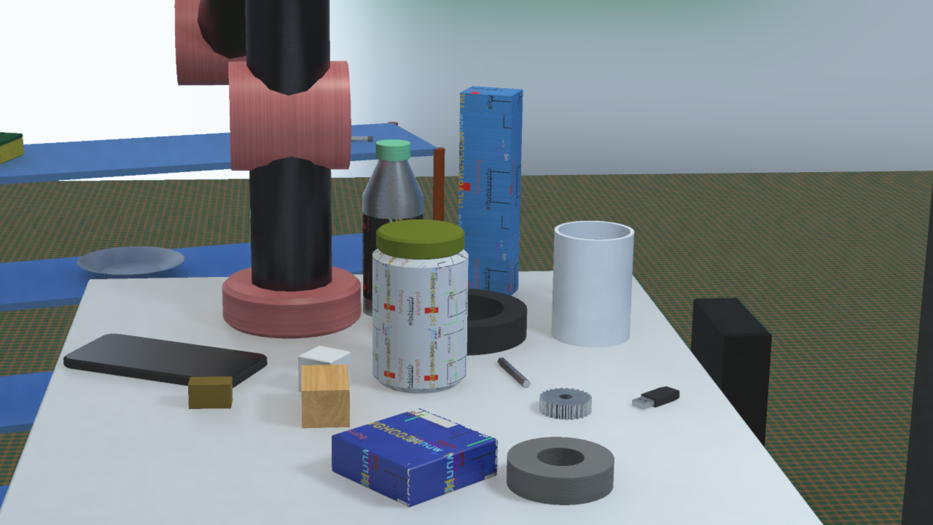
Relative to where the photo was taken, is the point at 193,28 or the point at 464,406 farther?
the point at 193,28

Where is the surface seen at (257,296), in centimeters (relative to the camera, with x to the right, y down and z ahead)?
(-17.6, 2.9, 137.6)

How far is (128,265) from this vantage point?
2.572 metres

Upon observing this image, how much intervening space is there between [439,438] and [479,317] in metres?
0.343

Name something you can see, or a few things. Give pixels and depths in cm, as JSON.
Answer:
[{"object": "block", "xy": [210, 392], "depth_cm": 121.4}, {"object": "mug", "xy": [592, 283], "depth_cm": 135.3}]

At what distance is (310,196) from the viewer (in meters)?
1.375

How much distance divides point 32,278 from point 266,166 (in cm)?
125.1

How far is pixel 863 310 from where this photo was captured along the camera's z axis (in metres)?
4.367

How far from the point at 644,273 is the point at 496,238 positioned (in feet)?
10.655

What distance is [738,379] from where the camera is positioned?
117.35 inches

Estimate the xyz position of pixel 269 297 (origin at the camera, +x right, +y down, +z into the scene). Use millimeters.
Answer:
(-166, 29, 1374)

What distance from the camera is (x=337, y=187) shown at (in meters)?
5.687

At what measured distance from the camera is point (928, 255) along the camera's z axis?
64.53 inches

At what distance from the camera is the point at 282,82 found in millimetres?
1338

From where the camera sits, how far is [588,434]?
1.177m

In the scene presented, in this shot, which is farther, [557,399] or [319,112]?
[319,112]

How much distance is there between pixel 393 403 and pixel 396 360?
0.034m

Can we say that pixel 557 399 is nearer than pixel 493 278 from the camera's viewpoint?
Yes
